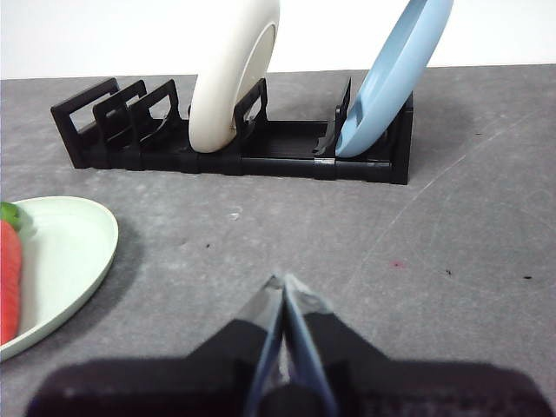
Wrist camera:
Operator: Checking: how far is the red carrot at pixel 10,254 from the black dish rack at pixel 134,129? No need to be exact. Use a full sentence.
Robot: Between the red carrot at pixel 10,254 and the black dish rack at pixel 134,129, the distance is 19 cm.
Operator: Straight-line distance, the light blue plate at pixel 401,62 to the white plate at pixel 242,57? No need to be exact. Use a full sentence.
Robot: distance from the light blue plate at pixel 401,62 to the white plate at pixel 242,57 is roughly 15 cm
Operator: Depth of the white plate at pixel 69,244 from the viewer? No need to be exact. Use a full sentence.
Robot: The image puts the white plate at pixel 69,244 at a depth of 36 cm.
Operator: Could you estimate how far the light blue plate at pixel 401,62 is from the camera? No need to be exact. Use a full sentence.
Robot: The camera sees the light blue plate at pixel 401,62 at a depth of 31 cm.
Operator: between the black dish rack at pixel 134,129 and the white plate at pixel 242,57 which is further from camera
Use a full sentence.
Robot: As for the black dish rack at pixel 134,129 and the white plate at pixel 242,57, the farther away is the black dish rack.
